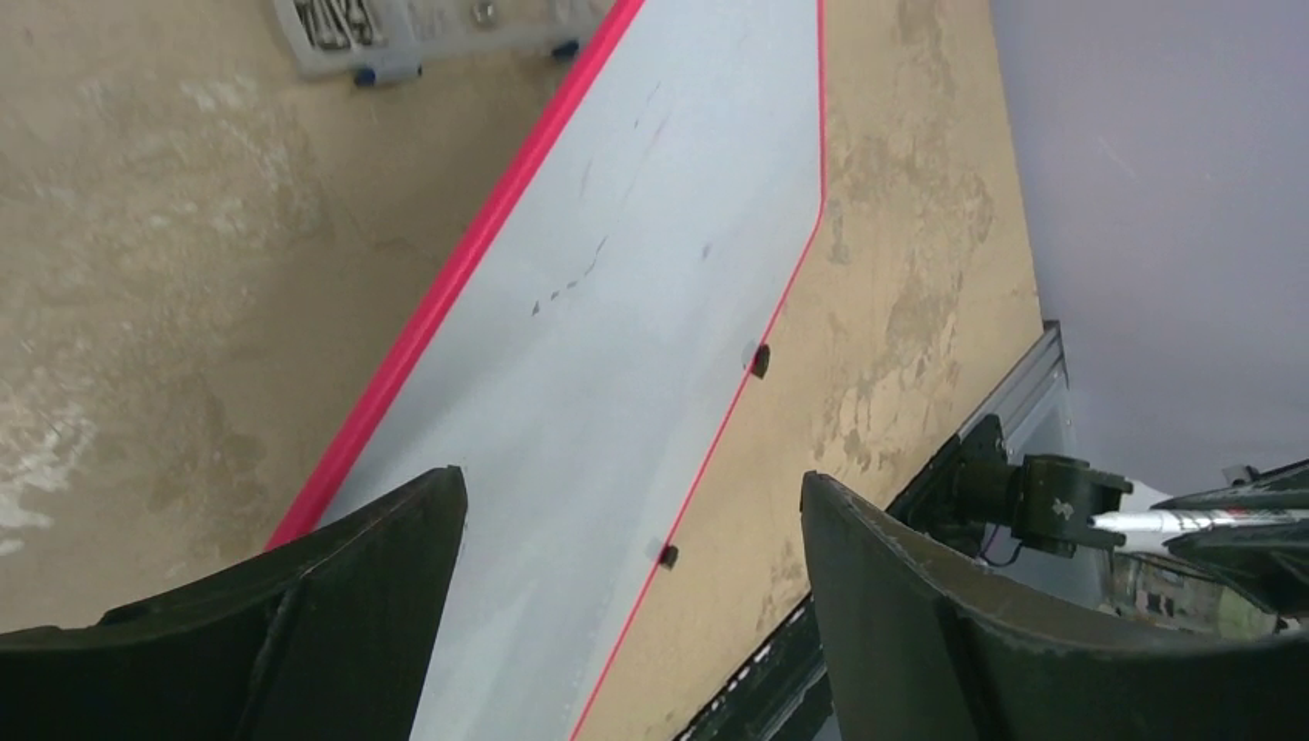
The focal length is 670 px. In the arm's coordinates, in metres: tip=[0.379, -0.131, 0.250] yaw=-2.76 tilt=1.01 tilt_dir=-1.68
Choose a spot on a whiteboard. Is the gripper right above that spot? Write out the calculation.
Whiteboard: at (561, 378)
Going straight down, the gripper lands at: (492, 452)
Error right in the image ≈ 0.029 m
Error up in the image ≈ 0.024 m
Image right, in the arm's axes = (cos(yaw), sin(yaw)) = (cos(-2.76), sin(-2.76)) = (-0.928, -0.372)
Image up, in the arm's axes = (-sin(yaw), cos(yaw)) = (0.372, -0.928)
Move = error right · image right + error up · image up = 0.029 · (-0.928, -0.372) + 0.024 · (0.372, -0.928) = (-0.018, -0.033) m
Target = tip + move = (0.379, -0.131) + (-0.018, -0.033) = (0.361, -0.164) m
Length of the move = √((-0.018)² + (-0.033)²) = 0.038 m
Lined up (within 0.02 m)? 0.038 ≥ 0.02, so no
